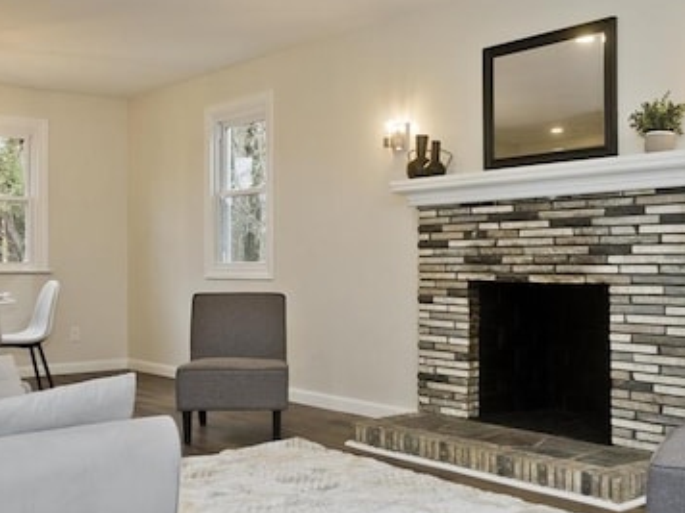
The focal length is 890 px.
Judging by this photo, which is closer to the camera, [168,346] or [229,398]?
[229,398]

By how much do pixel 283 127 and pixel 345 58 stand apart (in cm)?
78

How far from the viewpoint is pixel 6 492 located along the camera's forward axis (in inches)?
89.0

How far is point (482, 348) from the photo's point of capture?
5.10m

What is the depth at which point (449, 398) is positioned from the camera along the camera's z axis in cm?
508

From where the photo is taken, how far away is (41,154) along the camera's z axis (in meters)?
7.98

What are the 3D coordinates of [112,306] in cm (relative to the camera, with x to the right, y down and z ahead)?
(-217, 47, 839)

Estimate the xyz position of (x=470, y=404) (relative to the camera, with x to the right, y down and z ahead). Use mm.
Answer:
(729, 844, 5008)

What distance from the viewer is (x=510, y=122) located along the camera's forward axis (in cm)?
495

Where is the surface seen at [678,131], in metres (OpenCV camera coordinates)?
(1.57, -0.58, 4.16)

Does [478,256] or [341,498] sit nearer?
[341,498]

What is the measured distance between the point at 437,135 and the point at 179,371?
81.8 inches

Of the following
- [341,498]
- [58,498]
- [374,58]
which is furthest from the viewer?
[374,58]

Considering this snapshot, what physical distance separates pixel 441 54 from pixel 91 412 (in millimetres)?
3569

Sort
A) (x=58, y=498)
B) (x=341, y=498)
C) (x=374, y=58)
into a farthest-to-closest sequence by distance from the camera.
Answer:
(x=374, y=58) → (x=341, y=498) → (x=58, y=498)

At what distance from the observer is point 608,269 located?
4.31 metres

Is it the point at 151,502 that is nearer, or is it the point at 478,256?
the point at 151,502

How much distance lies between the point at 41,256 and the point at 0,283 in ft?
1.40

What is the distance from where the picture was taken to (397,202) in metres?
5.64

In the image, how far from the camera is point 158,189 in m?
8.07

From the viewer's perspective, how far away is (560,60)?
472 cm

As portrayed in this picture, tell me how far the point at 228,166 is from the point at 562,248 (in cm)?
360

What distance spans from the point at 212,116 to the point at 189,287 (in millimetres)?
1468
